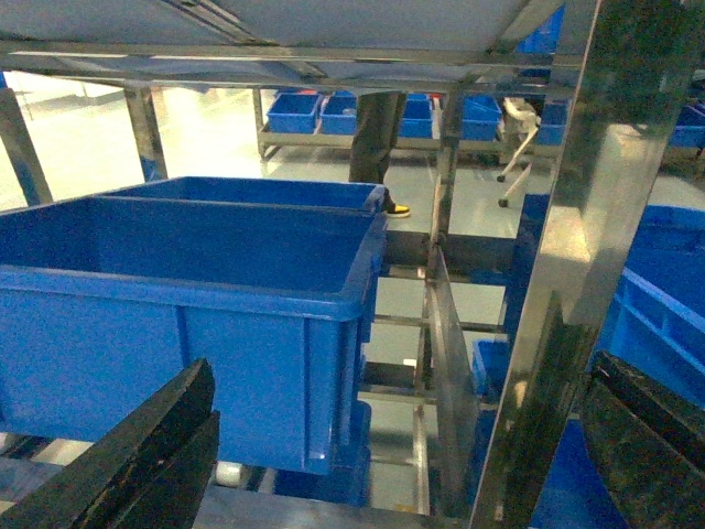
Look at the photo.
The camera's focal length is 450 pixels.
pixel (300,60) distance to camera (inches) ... 16.6
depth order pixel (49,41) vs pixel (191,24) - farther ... pixel (49,41)
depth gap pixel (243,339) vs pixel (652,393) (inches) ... 10.3
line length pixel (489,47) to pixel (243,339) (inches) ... 12.5
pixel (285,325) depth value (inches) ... 13.1
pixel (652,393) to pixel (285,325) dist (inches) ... 10.8
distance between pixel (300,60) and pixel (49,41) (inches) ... 9.7
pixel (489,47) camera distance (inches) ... 14.8
